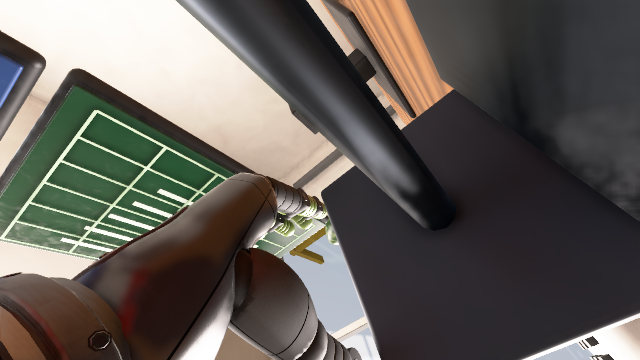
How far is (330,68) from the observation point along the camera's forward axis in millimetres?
62

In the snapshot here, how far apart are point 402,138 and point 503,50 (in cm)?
3.7

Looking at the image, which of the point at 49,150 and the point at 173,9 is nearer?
the point at 49,150

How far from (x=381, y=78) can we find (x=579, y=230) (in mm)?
629

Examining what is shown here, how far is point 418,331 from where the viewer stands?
118mm

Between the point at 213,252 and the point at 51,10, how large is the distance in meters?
3.214

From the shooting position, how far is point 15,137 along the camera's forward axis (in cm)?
211.6

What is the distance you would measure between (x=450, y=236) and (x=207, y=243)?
0.354ft

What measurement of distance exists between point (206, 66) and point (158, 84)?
0.516m

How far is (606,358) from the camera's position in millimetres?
257

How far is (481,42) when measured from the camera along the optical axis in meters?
0.084

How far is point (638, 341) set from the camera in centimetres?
20.7

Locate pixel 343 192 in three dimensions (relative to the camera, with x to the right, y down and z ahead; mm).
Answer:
(16, 9, 183)

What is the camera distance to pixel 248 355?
2.524 m

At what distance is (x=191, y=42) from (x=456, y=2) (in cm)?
298.5

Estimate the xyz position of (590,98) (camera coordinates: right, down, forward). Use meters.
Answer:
(0.062, -0.019, 0.060)

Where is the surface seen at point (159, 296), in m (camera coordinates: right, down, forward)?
(-0.040, 0.029, 0.066)

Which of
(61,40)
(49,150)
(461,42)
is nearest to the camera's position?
(461,42)

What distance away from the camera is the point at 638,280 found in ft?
0.281

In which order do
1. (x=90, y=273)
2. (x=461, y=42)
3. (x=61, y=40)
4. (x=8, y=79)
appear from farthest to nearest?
1. (x=61, y=40)
2. (x=8, y=79)
3. (x=461, y=42)
4. (x=90, y=273)

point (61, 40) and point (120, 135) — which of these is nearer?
point (120, 135)

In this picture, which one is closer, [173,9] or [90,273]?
[90,273]

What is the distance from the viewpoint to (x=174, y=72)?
262.3 centimetres
